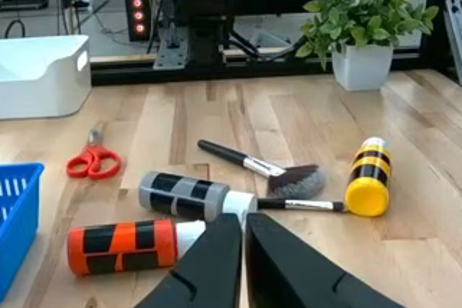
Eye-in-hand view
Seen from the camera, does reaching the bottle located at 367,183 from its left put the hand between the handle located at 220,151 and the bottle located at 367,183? yes
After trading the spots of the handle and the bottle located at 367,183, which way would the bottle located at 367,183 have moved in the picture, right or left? left
